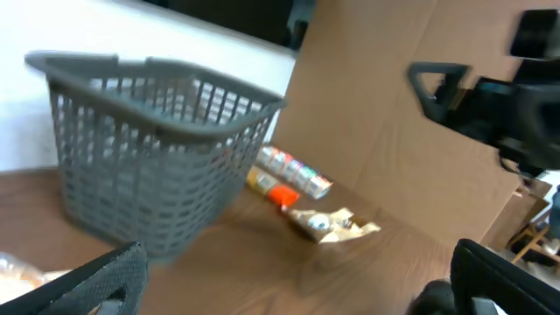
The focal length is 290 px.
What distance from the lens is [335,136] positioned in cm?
106.7

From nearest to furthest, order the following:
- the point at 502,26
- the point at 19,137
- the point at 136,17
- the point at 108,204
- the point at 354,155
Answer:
1. the point at 108,204
2. the point at 19,137
3. the point at 136,17
4. the point at 502,26
5. the point at 354,155

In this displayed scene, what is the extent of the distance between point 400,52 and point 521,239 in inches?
129.09

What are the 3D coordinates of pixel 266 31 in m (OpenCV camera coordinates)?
(-0.052, -0.420, 0.945)

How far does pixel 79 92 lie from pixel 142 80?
264 mm

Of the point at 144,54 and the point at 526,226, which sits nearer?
the point at 144,54

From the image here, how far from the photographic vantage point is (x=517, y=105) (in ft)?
0.677

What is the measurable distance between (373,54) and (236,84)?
50.2 centimetres

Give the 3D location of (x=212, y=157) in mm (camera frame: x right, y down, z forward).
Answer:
(-100, -1, 407)

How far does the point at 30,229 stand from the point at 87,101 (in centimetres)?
27.6

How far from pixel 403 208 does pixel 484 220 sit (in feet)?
0.732

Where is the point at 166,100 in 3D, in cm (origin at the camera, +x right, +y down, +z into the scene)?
(-27.2, -13.6, 66.9)

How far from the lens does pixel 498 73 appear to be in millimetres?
761

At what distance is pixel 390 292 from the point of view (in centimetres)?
60.4

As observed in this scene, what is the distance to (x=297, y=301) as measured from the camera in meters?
0.504

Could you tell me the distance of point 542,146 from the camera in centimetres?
21.2

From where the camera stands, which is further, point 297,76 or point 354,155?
point 297,76

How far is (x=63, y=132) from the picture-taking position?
1.287 feet

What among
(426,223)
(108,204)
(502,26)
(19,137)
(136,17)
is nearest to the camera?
(108,204)

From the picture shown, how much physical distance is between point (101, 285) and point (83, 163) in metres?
0.412

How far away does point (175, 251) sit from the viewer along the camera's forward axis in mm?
474

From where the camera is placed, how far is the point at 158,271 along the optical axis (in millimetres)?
469

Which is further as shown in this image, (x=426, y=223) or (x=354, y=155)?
(x=354, y=155)
